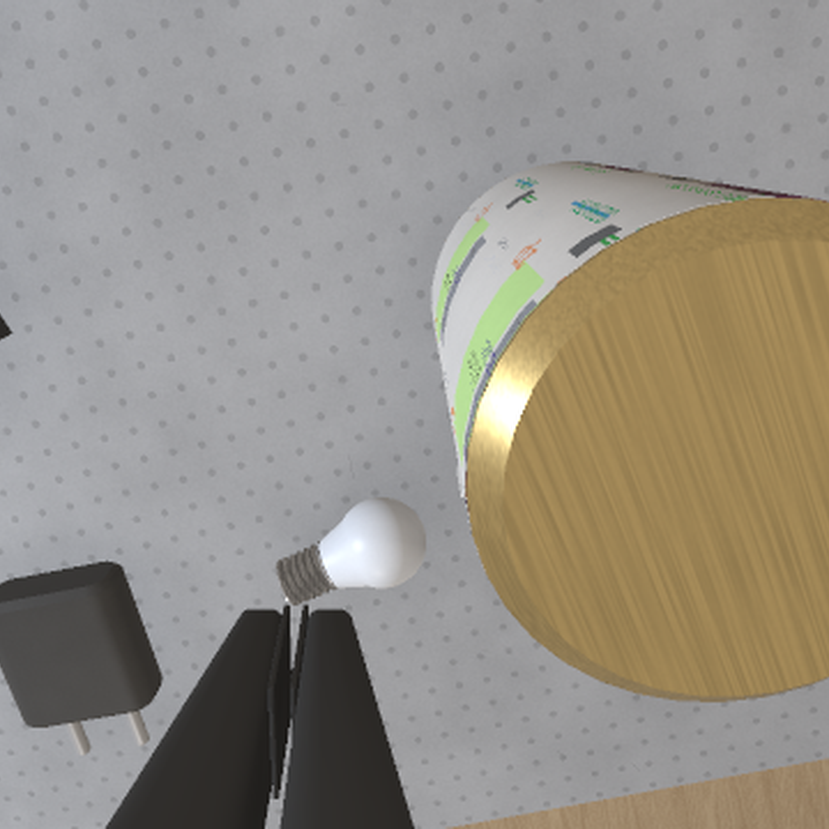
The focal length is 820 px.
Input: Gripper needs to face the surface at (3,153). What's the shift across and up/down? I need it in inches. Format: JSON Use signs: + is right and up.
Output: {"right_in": -3.3, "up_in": 2.3}
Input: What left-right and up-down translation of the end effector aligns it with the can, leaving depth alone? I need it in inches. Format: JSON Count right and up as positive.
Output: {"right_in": 1.9, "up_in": 1.2}
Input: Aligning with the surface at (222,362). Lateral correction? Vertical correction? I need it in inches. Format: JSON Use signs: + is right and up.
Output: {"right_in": -1.2, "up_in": 0.2}
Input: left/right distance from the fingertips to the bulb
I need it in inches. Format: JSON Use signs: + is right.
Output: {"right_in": 0.2}
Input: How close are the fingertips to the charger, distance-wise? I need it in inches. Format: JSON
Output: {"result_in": 5.9}
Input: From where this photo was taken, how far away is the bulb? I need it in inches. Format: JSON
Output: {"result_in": 8.3}
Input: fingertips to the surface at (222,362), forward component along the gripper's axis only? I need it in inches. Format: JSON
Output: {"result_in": 4.8}
